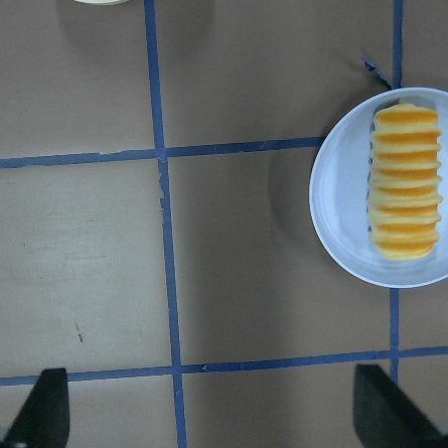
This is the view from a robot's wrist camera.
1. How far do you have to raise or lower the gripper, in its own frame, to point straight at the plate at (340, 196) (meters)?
It's 0.032 m up.
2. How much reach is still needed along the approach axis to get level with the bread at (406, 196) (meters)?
Approx. 0.292 m.
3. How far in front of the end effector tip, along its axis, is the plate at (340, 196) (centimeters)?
It's 33.4 cm.
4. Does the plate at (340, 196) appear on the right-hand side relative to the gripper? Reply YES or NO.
YES
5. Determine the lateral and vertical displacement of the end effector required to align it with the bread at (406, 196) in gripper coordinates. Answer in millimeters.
Move 209 mm right and 36 mm up.
